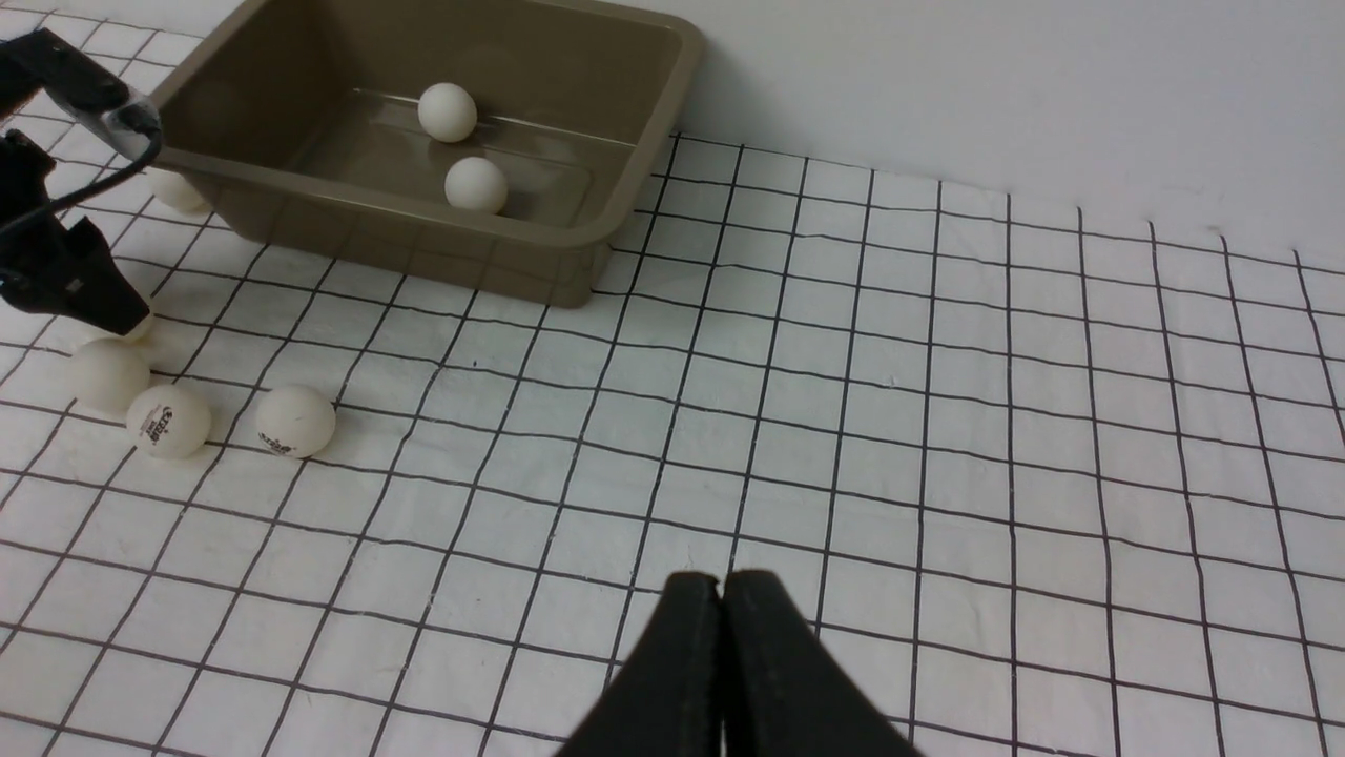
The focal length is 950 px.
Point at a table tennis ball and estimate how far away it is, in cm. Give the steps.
Location: (446, 108)
Edge pixels: (425, 91), (468, 134)
Apparent span = √((468 − 425)² + (134 − 91)²) = 61 px
True span ≈ 4.1 cm
Depth = focal length × true span / apparent span = 950 × 4.1 / 61 = 63.9 cm
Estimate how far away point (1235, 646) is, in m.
0.472
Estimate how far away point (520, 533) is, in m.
0.498
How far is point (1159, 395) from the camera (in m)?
0.567
